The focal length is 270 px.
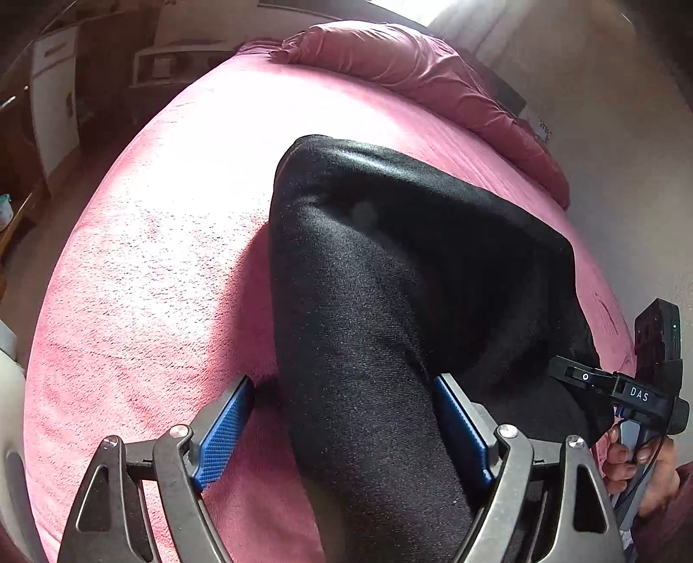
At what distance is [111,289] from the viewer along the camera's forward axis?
0.115 metres

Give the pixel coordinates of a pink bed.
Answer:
(143, 269)

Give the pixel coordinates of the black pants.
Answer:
[390, 277]

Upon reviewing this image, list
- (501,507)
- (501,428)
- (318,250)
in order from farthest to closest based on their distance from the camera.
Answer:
(318,250)
(501,428)
(501,507)

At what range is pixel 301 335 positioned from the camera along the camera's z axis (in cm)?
9.5

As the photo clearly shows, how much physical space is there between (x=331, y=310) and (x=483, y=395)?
120 mm

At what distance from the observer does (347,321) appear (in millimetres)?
92

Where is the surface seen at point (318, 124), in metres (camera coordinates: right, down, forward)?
(-0.030, -0.235, 0.289)

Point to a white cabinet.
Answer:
(52, 100)

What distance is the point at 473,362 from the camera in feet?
0.493

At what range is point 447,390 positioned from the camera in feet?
0.329

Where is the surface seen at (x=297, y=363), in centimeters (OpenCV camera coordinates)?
(-1.6, 2.1, 9.2)

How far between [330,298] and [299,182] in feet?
0.217

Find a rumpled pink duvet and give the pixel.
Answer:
(415, 82)

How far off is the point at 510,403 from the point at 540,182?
4.458 feet

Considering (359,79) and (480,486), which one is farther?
(359,79)

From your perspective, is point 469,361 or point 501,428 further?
point 469,361

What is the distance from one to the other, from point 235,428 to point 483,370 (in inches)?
5.66

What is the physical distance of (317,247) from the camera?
0.104 metres

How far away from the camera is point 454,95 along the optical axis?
65.3 cm

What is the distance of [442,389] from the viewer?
10.3 cm
